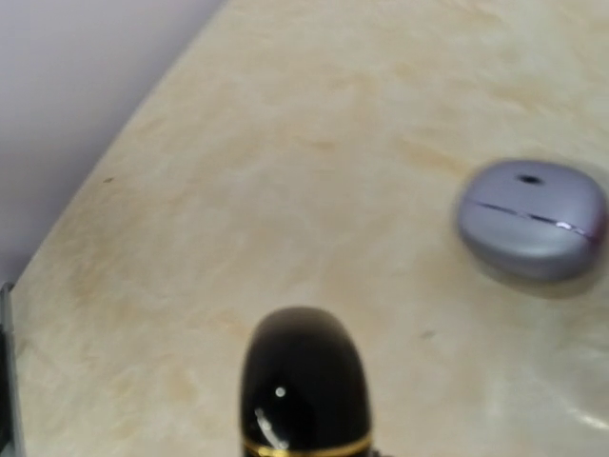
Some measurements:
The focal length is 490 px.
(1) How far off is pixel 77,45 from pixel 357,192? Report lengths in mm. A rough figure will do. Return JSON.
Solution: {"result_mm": 526}
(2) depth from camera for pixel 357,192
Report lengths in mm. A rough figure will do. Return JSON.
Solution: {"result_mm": 279}
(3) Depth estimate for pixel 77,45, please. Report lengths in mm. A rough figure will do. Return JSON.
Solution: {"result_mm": 609}
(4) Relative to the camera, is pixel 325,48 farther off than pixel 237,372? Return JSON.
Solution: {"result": true}
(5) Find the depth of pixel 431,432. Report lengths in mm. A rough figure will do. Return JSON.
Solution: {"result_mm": 180}
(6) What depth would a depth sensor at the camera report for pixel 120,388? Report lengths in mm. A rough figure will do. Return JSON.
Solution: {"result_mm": 329}
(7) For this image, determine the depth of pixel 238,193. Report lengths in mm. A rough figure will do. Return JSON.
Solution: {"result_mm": 360}
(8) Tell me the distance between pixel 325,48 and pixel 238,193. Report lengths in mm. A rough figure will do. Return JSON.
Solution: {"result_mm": 148}
